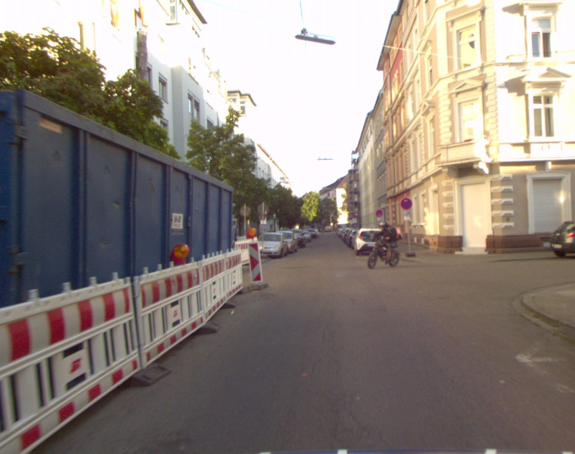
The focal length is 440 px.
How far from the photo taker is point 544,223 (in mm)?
18484

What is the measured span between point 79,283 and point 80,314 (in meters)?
0.31

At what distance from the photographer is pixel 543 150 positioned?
1820cm

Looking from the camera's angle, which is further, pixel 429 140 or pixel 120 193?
pixel 429 140

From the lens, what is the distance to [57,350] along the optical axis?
369 centimetres

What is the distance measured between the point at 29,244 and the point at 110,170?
4.54ft

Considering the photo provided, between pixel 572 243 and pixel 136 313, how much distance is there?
15.5 m

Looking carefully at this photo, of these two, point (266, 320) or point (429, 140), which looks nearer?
point (266, 320)

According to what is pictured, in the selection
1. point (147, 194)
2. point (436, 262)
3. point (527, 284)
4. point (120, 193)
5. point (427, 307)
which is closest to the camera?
point (120, 193)

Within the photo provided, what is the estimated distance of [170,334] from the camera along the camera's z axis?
19.0 ft

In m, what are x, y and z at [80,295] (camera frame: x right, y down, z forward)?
(-1.80, 0.62, 4.21)

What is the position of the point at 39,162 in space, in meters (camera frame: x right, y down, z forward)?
(-1.87, -0.50, 3.69)

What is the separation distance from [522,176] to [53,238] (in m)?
19.2

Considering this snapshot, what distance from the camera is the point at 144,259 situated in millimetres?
5617

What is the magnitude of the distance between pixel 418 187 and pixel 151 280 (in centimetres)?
2520

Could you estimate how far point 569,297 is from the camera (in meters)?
8.27

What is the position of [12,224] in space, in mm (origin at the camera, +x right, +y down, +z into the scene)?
(-1871, -13, 3339)

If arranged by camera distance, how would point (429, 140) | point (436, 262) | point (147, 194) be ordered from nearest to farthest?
point (147, 194), point (436, 262), point (429, 140)

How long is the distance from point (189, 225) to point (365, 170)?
214ft

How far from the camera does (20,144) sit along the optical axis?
3411mm

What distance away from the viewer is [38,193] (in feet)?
12.0

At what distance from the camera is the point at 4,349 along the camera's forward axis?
3152mm

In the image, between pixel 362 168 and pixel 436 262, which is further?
pixel 362 168
